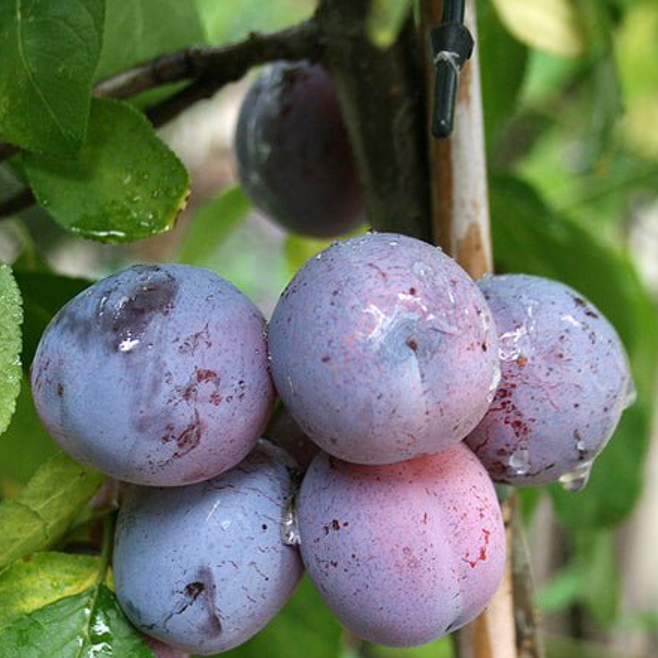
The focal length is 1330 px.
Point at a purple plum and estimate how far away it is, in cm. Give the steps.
Position in the image: (156, 374)
Edge pixels: (33, 386), (266, 365)
Size in the image = sqrt((266 - 33)^2 + (386 - 365)^2) = 234 px
Actual size: about 4.6 cm
Distance from the camera = focal length * actual size / size in the image = 1330 * 4.6 / 234 = 26.1 cm
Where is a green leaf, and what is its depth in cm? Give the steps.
Position in the image: (112, 178)
Edge pixels: (30, 184), (187, 174)
Size in the image = sqrt((187 - 30)^2 + (184 - 174)^2) = 157 px
Actual size: about 3.4 cm
Distance from the camera = focal length * actual size / size in the image = 1330 * 3.4 / 157 = 28.8 cm
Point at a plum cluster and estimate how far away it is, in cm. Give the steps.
Position in the image: (359, 420)
Edge pixels: (68, 452), (628, 398)
Size in the image = sqrt((628 - 68)^2 + (452 - 398)^2) = 563 px
Actual size: about 11.3 cm
Distance from the camera = focal length * actual size / size in the image = 1330 * 11.3 / 563 = 26.7 cm
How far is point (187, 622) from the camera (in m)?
0.277
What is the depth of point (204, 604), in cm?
27.6
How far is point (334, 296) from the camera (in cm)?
25.6
